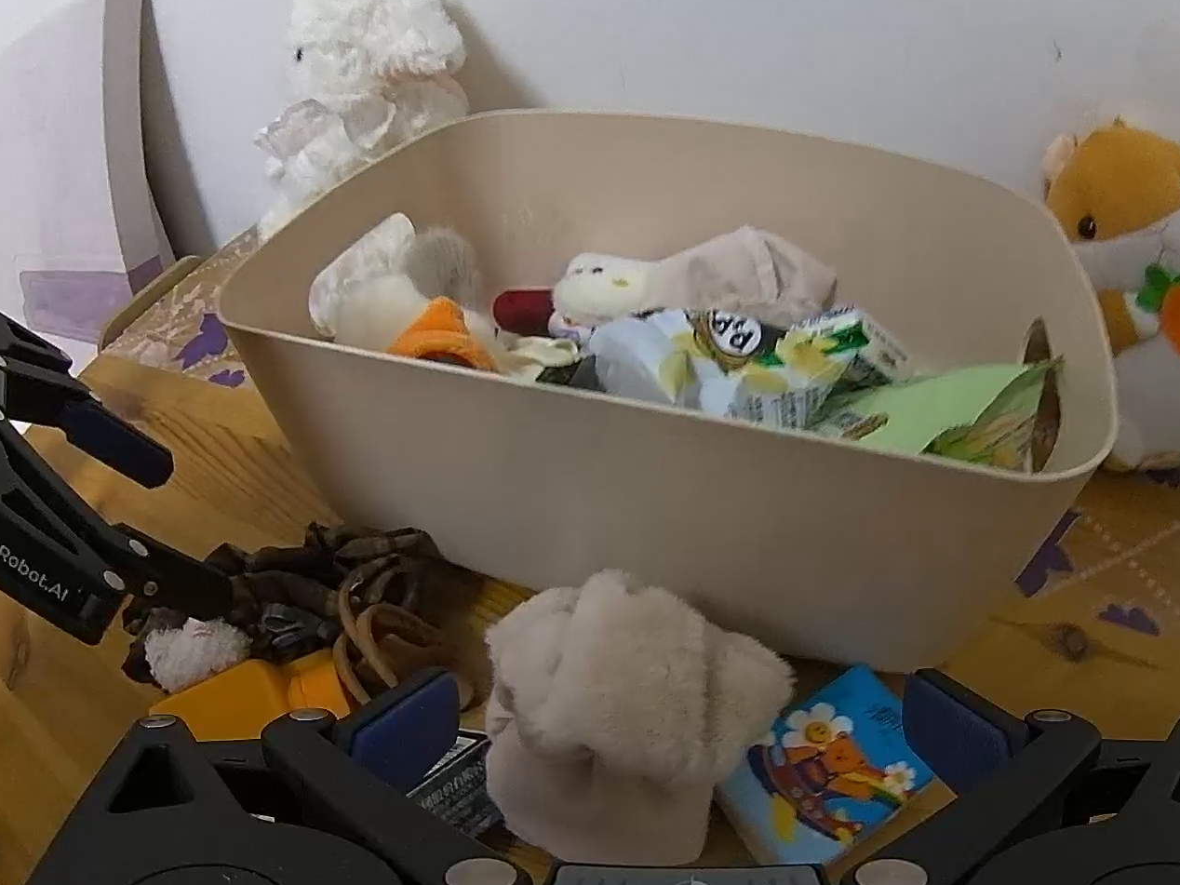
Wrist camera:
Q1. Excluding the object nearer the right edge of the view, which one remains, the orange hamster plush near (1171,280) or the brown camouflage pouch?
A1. The brown camouflage pouch.

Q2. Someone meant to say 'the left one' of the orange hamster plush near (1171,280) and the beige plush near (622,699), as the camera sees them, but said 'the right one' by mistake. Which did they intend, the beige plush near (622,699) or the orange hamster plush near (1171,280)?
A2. The beige plush.

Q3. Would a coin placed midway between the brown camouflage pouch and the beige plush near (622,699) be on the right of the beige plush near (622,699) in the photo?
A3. No.

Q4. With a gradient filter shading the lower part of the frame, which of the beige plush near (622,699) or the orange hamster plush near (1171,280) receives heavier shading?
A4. The beige plush.

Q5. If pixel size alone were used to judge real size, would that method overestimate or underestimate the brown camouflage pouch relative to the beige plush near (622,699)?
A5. Underestimate.

